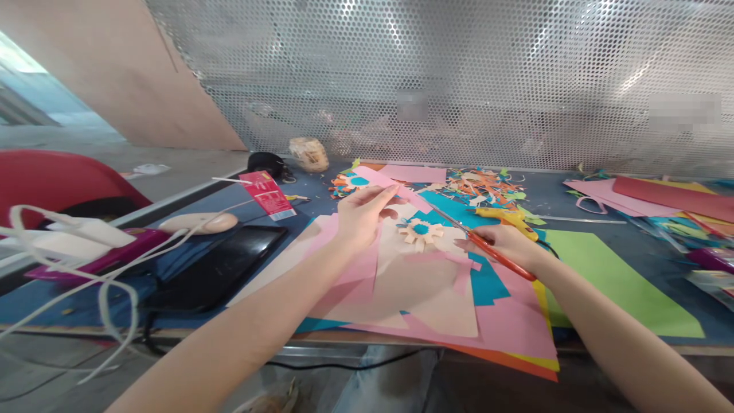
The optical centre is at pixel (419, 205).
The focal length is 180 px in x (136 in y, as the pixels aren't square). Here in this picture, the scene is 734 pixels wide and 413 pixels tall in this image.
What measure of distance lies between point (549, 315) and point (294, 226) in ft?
1.431

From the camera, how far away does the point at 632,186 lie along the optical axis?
0.589 metres

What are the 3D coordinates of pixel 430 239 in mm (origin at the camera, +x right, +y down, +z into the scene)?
(19, 82, 325)

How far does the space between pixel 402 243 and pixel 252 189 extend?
0.900 ft

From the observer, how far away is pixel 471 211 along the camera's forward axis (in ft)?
1.337

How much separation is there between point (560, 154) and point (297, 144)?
824 mm

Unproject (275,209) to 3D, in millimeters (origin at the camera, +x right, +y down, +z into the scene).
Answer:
(-269, 12, 340)

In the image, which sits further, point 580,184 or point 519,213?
point 580,184

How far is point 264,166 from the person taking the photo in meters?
0.481

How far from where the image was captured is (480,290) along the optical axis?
24.9cm

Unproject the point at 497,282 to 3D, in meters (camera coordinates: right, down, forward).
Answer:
(0.113, 0.148, 0.260)

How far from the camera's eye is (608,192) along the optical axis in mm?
542

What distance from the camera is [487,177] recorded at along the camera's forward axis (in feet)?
1.841

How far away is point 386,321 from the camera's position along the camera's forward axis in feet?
0.689

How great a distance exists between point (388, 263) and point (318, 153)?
18.17 inches

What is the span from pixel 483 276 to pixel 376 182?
0.238 metres

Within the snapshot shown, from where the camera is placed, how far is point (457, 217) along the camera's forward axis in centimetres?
38.9

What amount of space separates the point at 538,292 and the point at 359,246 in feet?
0.845

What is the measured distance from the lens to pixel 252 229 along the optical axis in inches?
12.67
